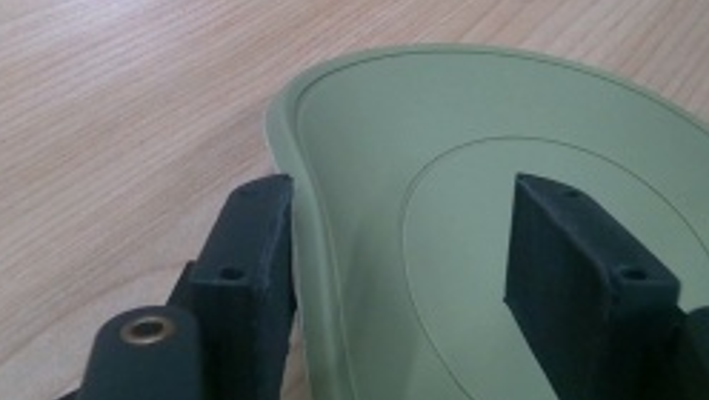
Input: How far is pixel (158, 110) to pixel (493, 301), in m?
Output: 0.103 m
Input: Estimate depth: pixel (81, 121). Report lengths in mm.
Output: 165 mm
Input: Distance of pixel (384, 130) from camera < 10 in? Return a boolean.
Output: true
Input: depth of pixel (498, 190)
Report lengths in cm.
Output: 16.3 cm
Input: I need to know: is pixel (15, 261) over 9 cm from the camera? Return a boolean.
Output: true
